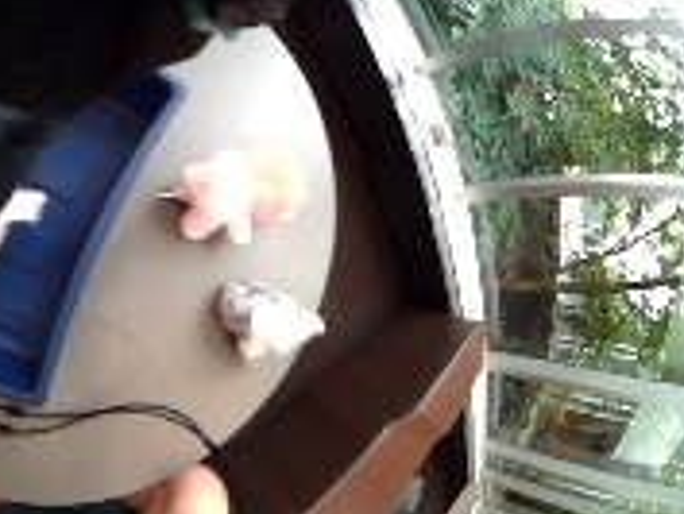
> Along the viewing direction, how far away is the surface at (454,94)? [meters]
The surface at (454,94) sits about 1.290 m away.
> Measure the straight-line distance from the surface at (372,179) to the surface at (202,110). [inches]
Close to 41.5 in.
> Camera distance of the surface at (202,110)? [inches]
Roughly 15.2 in from the viewpoint.
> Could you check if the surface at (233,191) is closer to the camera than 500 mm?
Yes
